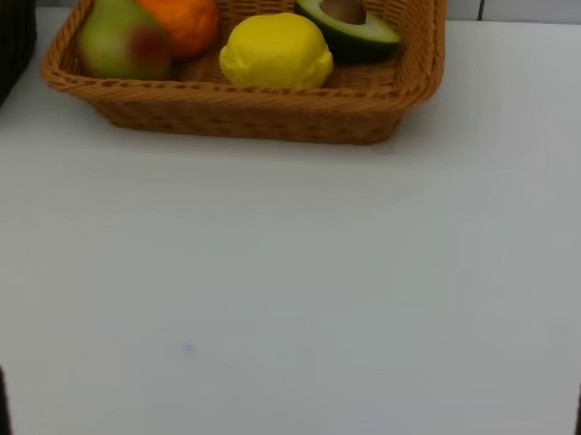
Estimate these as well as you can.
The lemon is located 43.8 cm from the end effector's fingertips.
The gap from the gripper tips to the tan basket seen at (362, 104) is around 38.6 cm.
